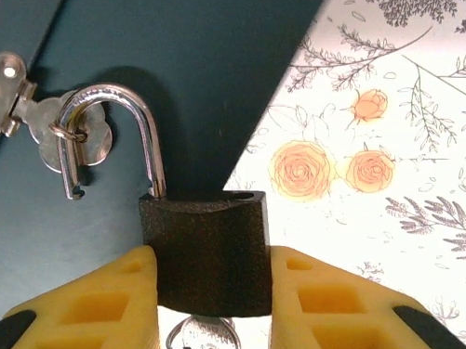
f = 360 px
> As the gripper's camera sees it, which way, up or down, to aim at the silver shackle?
up
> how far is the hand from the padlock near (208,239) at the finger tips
approximately 14 mm
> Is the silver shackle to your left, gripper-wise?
yes
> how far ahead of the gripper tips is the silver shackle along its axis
approximately 14 mm
